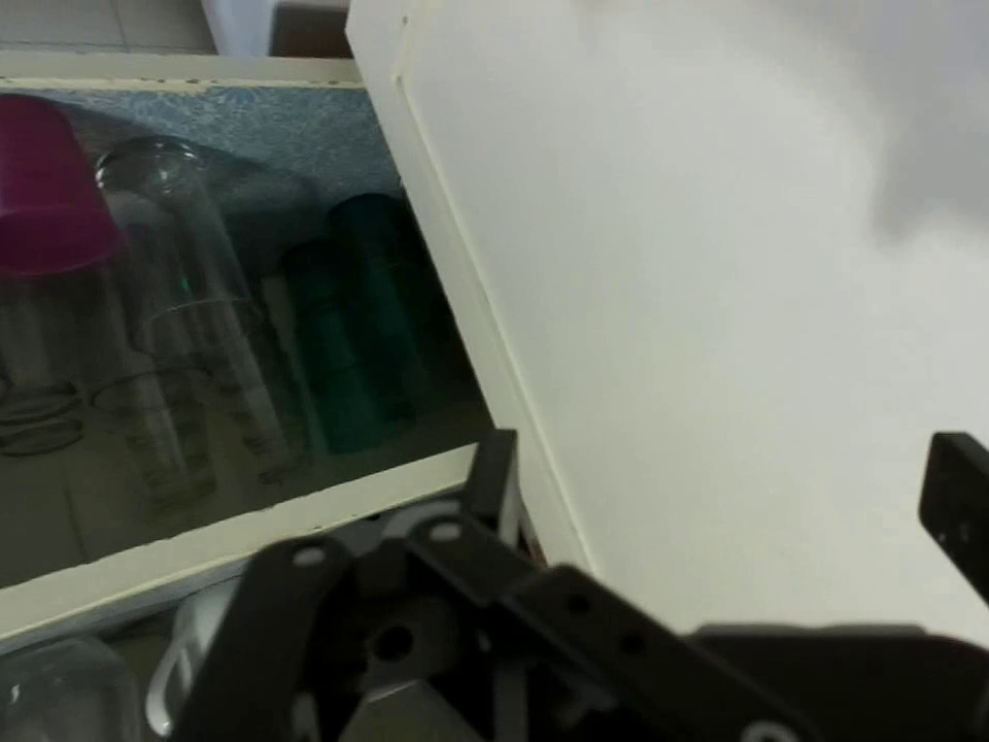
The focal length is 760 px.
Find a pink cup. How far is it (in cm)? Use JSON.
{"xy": [33, 186], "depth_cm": 42.0}
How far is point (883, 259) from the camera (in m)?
0.281
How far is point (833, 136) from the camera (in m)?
0.285
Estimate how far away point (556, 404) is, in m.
0.439
